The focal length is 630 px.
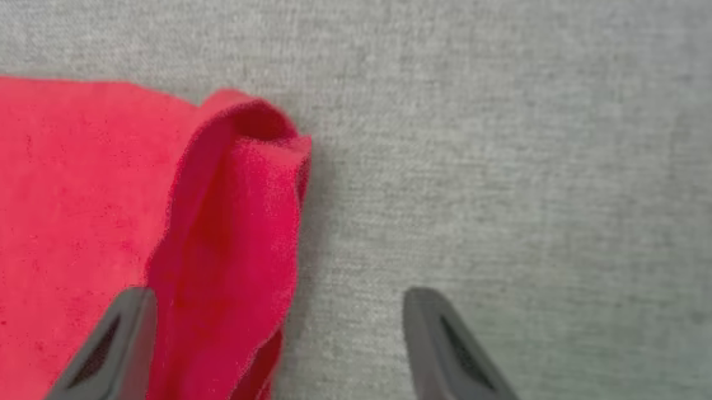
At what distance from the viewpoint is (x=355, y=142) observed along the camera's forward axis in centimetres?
14.6

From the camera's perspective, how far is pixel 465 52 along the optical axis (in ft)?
0.48

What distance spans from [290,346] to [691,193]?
0.09 m

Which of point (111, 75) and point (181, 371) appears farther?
point (111, 75)

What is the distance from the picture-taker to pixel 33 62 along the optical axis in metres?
0.16

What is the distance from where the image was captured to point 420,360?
9.5cm

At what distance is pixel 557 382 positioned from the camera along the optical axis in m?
0.13

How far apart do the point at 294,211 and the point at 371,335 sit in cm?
3.3

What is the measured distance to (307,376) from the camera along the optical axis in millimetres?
137

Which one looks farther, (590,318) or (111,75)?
(111,75)

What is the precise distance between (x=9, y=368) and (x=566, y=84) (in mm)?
149

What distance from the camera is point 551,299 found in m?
0.13

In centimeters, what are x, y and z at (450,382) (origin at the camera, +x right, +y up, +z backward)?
(1.3, -2.5, -8.4)

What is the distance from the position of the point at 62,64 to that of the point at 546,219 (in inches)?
5.03

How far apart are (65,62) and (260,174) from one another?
72 mm

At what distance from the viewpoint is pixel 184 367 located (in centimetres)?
12.7

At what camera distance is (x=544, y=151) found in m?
0.14

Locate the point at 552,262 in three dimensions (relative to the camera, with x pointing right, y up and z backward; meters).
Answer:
(0.041, -0.013, -0.135)

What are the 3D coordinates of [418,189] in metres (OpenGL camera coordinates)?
(0.013, 0.002, -0.142)

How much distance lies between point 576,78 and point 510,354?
61 mm
